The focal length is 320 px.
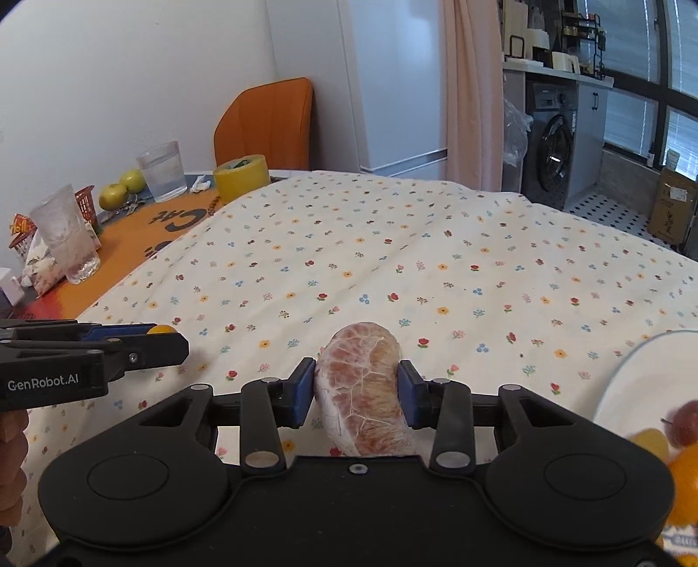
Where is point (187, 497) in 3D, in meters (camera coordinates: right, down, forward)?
(-0.029, 0.036, 0.041)

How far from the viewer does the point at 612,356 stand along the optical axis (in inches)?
6.34

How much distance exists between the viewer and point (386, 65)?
0.745m

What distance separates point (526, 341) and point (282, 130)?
37.79 inches

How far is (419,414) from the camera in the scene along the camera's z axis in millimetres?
93

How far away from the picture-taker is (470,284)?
236mm

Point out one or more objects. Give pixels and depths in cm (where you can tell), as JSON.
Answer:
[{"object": "peeled pink pomelo segment", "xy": [364, 387], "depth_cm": 12.1}, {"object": "red fruit", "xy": [685, 421]}, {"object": "yellow fruit", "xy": [161, 329], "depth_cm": 16.4}, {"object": "orange chair", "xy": [266, 122], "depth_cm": 96.5}, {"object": "glass plate", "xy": [628, 384]}]

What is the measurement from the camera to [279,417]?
0.094 metres

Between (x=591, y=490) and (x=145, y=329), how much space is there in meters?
0.211

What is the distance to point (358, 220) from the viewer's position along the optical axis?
33.3 cm

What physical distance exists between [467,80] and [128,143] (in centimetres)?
118.6

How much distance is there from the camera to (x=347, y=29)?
65.0cm

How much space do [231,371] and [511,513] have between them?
18.9 cm

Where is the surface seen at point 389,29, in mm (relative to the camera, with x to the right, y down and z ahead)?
(83, -717, 685)

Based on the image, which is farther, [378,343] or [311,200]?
[311,200]

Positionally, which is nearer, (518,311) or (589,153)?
(518,311)

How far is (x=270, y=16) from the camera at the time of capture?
86.4 centimetres

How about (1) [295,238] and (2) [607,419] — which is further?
(1) [295,238]
